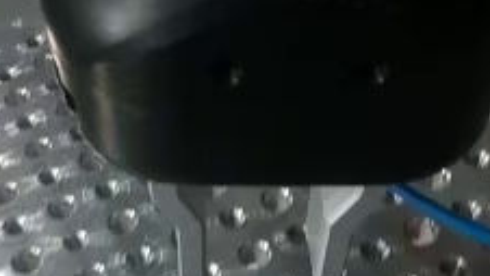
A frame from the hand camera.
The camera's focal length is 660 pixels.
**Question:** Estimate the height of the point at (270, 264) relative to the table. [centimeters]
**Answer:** 0.0 cm

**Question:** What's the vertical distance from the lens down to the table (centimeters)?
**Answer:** 14.2 cm

